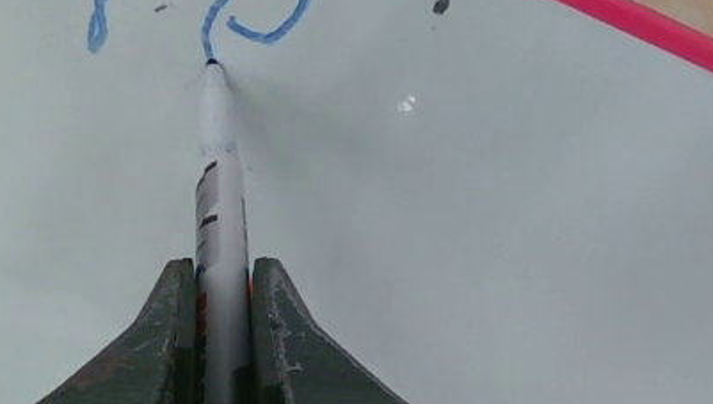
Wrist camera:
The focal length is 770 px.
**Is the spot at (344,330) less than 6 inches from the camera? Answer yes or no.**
no

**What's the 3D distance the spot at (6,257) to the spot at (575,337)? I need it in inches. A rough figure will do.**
Estimated: 7 inches.

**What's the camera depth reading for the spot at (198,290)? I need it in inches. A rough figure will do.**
Roughly 5 inches.

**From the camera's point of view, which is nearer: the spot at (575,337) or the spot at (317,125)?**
The spot at (317,125), it seems.

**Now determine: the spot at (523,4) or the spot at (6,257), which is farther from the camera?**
The spot at (6,257) is the farther one.

